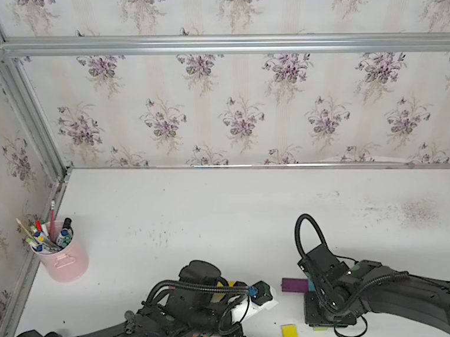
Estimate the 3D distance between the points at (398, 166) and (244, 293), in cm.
71.2
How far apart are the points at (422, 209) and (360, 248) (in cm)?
21.0
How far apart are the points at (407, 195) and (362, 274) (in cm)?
57.6
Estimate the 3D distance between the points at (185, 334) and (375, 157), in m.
0.853
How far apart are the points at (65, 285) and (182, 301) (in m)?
0.442
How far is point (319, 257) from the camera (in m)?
0.764
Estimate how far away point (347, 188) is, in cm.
119.7
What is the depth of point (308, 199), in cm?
117.0
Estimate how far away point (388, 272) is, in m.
0.656
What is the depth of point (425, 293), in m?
0.562
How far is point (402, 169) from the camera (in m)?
1.268
